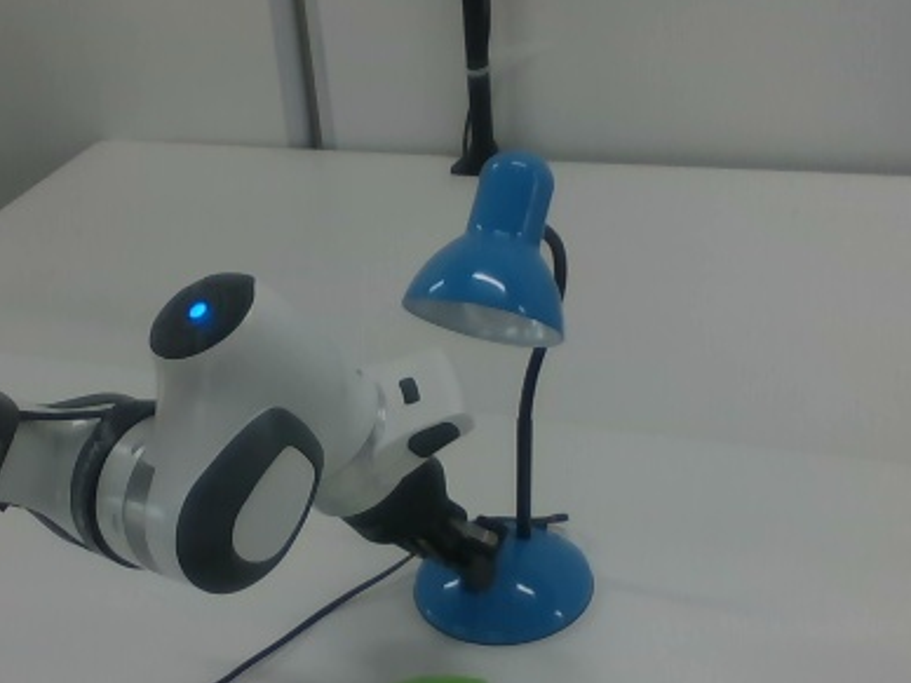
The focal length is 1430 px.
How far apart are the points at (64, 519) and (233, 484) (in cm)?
13.0
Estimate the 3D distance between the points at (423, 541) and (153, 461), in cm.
23.9
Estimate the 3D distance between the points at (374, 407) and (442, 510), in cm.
10.8
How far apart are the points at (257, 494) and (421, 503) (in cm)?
17.0
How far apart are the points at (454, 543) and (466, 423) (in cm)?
12.0
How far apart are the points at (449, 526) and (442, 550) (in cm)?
3.8
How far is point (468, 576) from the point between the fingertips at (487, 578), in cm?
3.2
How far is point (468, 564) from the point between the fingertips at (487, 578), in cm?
5.0
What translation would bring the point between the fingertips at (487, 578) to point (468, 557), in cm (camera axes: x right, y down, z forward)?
-1.9, -1.9, -4.8
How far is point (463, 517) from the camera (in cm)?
95.9
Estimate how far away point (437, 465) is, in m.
0.945
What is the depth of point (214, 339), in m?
0.787
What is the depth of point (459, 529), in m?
0.956
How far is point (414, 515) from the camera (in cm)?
92.8
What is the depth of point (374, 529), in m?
0.932
